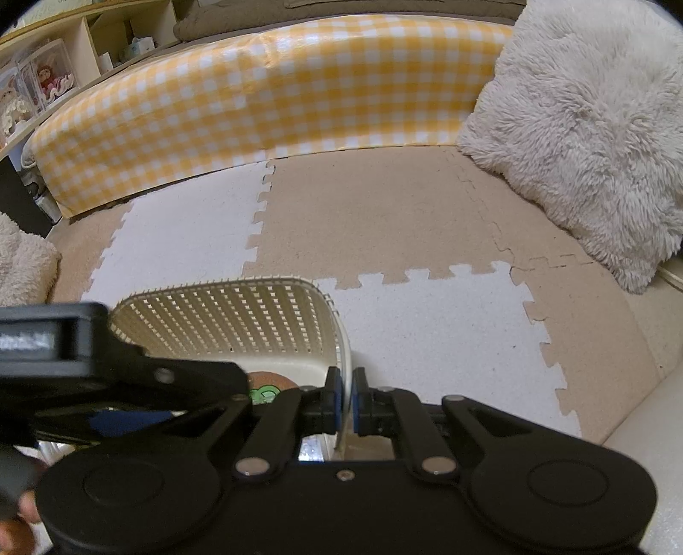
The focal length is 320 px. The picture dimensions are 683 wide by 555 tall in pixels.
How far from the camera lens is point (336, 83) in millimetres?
386

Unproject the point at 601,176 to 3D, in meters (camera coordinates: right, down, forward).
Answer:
(0.278, -0.133, 0.249)

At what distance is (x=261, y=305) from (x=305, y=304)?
0.030 meters

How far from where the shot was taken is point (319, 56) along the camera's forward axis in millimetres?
342

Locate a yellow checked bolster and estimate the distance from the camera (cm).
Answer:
[265, 98], 39.3 cm

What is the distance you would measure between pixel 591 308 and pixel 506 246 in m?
0.124

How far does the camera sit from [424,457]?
55 millimetres

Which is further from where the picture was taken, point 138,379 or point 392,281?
point 392,281

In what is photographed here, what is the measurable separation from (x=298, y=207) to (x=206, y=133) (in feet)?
0.732

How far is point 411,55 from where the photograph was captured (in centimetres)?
34.8

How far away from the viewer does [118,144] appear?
403 mm

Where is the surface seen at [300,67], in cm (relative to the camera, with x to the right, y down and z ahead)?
(-6.8, -31.8, 35.5)

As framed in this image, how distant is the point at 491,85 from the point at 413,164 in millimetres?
183

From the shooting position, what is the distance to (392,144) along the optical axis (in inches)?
19.16

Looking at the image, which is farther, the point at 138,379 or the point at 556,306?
the point at 556,306

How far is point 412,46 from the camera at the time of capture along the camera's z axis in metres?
0.334

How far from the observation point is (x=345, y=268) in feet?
1.092

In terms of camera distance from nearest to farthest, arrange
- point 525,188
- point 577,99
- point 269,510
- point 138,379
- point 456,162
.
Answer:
1. point 269,510
2. point 138,379
3. point 577,99
4. point 525,188
5. point 456,162
